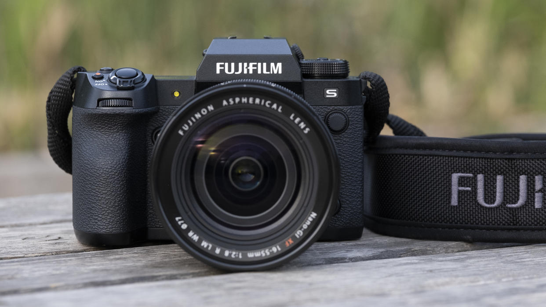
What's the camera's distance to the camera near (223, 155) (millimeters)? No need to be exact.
398

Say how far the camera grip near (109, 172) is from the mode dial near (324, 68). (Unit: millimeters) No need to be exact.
114

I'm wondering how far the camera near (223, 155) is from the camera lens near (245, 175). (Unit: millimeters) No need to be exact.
14

